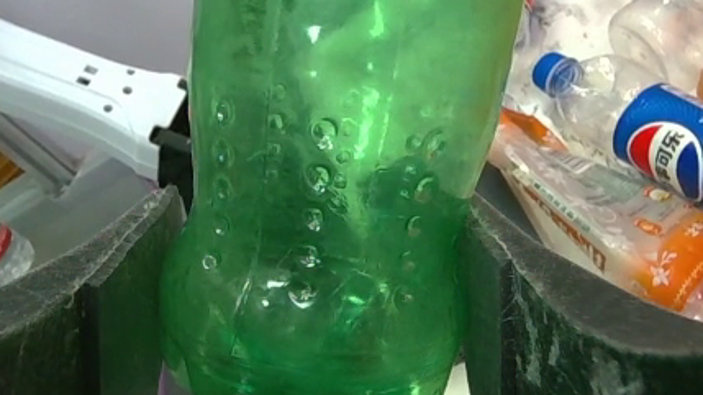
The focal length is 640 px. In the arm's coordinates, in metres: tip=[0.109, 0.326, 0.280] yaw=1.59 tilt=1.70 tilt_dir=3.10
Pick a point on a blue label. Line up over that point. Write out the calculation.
Blue label: at (687, 143)
Where the gripper would land: (322, 206)
Offset right in the image ≈ 0.119 m
Offset up in the image ≈ 0.158 m
Image right, in the arm's axes = (cos(yaw), sin(yaw)) = (cos(1.59), sin(1.59)) = (-0.019, 1.000)
Image up, in the arm's axes = (-sin(yaw), cos(yaw)) = (-1.000, -0.019)
Move = offset right × image right + offset up × image up = 0.119 × (-0.019, 1.000) + 0.158 × (-1.000, -0.019) = (-0.160, 0.116) m
New position = tip + move = (0.109, 0.326) + (-0.160, 0.116) = (-0.051, 0.442) m
Length of the move = √((-0.160)² + 0.116²) = 0.198 m
Lined up to begin with (within 0.02 m)? 0.198 ≥ 0.02, so no
